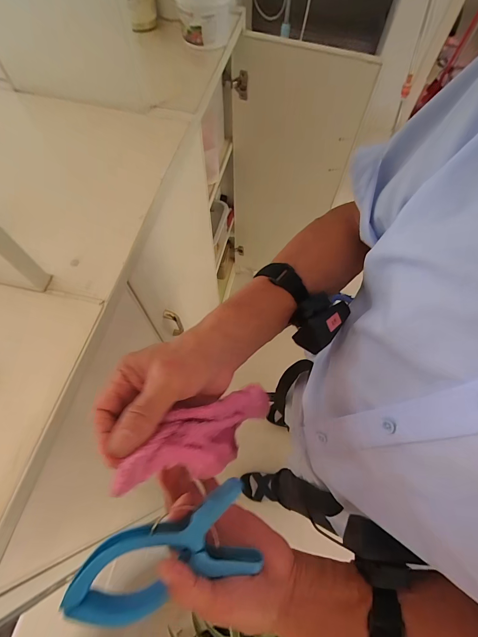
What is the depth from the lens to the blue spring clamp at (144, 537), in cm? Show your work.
Opposite edges: (70, 620), (251, 548)
Real span across the line of sight ~ 16.0 cm
Apparent span = sqrt((251 - 70)**2 + (620 - 548)**2) = 195 px
Focal length ~ 310 px
Distance from the camera = focal length * real span / apparent span = 310 * 16.0 / 195 = 25.4 cm
